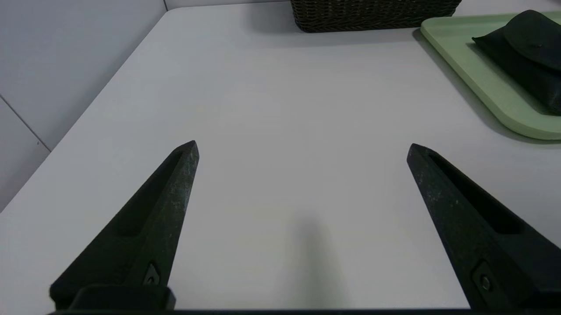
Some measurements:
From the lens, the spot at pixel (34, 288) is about 17.7 centimetres away.
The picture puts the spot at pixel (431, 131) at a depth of 26.0 centimetres.
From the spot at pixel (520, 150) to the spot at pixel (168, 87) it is 36.4 centimetres.
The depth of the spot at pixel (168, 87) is 34.2 centimetres.
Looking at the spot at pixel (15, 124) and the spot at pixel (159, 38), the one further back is the spot at pixel (159, 38).
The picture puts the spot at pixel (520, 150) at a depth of 23.7 centimetres.
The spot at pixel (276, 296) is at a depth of 16.5 centimetres.
